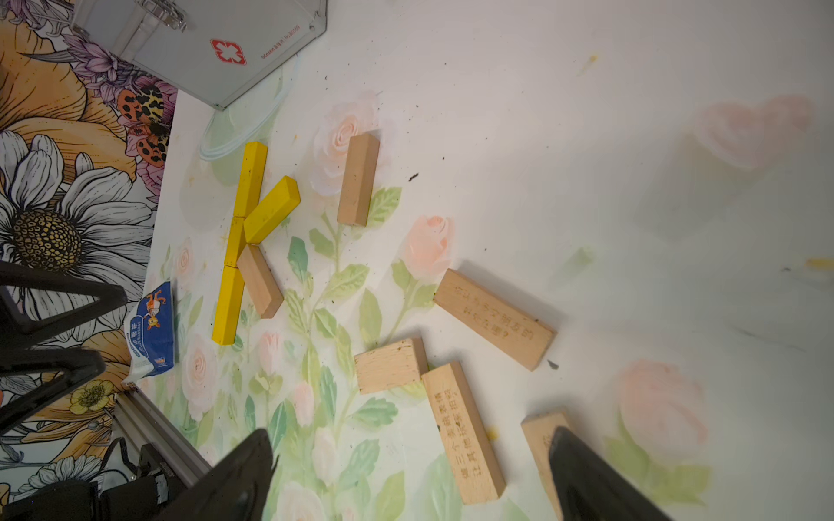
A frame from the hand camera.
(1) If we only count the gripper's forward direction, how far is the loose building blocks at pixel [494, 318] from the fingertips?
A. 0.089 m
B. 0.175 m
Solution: A
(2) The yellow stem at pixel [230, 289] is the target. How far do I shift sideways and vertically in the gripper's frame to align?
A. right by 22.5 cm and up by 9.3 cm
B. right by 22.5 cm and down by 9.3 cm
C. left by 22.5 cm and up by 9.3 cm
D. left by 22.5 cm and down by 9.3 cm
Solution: D
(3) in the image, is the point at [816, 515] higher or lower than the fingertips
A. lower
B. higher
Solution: A
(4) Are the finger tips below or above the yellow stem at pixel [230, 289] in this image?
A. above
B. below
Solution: B
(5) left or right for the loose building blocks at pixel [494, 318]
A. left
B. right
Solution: B
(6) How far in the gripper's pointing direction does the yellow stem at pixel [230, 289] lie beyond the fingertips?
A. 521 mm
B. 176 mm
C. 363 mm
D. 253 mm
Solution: D
